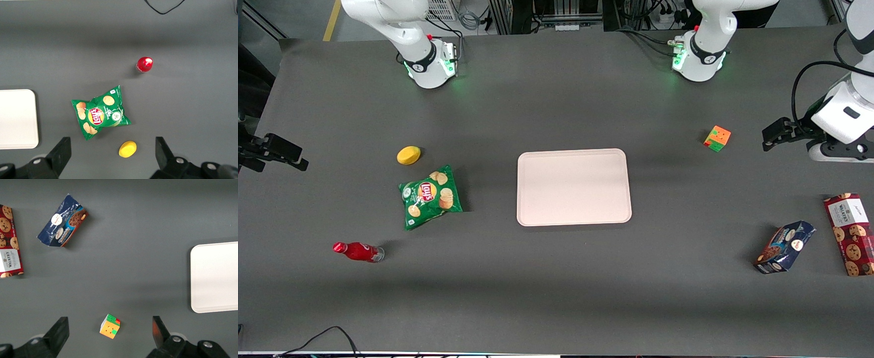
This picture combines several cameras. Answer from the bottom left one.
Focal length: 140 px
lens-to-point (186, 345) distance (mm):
99
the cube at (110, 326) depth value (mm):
523
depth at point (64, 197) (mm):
512
